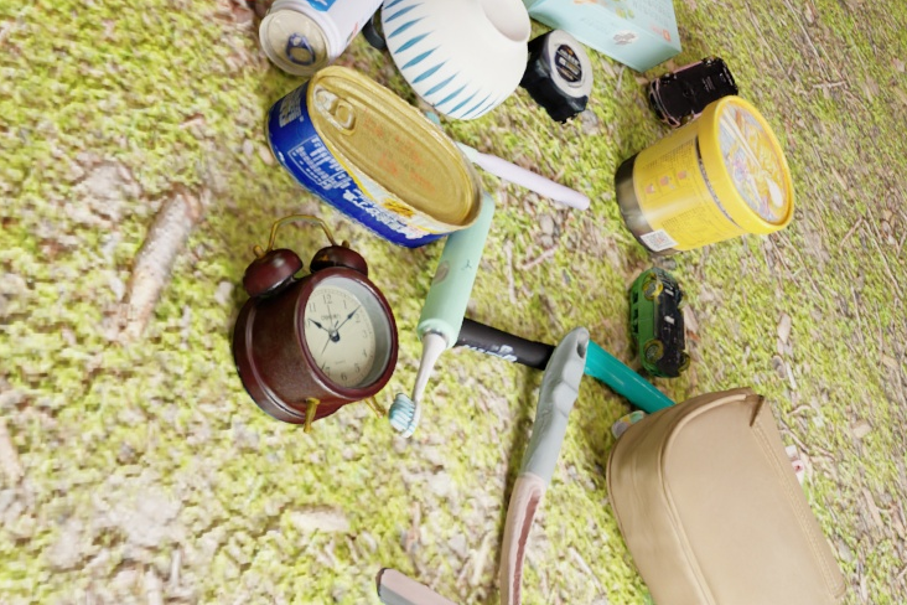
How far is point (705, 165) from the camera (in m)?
0.908
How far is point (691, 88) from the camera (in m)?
1.090
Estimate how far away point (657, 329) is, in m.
0.894
